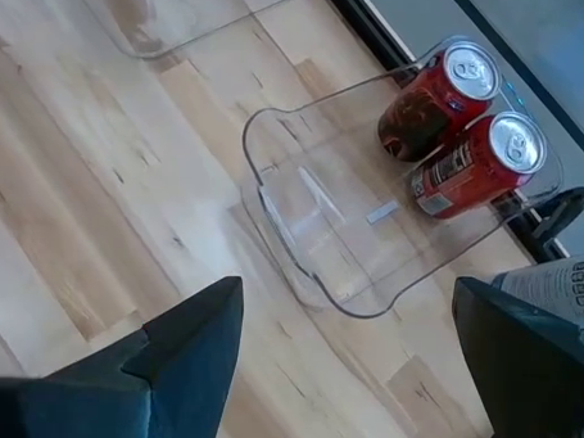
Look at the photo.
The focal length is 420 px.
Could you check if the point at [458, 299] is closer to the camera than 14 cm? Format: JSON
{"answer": true}

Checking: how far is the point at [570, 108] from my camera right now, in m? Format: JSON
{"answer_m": 1.720}

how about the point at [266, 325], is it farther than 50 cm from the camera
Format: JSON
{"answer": false}

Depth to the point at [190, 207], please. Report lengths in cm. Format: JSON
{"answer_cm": 38.0}

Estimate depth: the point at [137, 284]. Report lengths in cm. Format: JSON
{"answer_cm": 35.2}

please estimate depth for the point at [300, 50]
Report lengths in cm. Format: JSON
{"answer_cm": 45.5}

